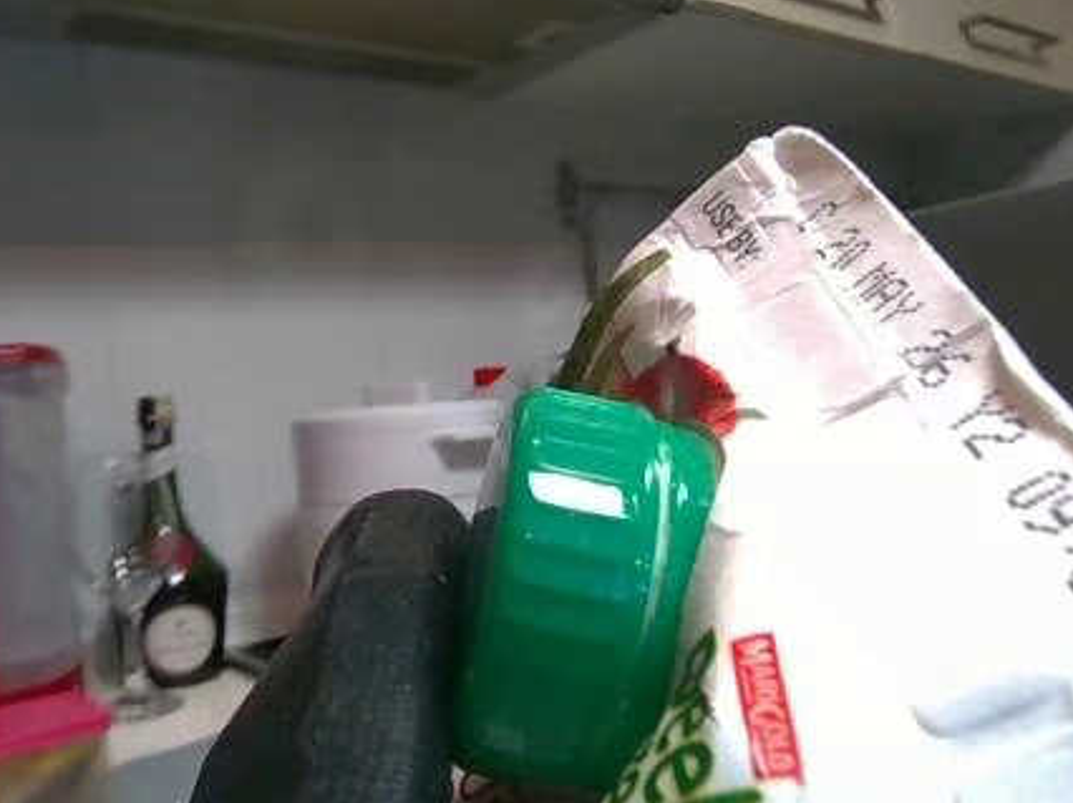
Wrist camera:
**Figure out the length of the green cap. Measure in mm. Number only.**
27

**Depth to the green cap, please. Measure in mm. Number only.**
68

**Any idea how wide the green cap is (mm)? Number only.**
14

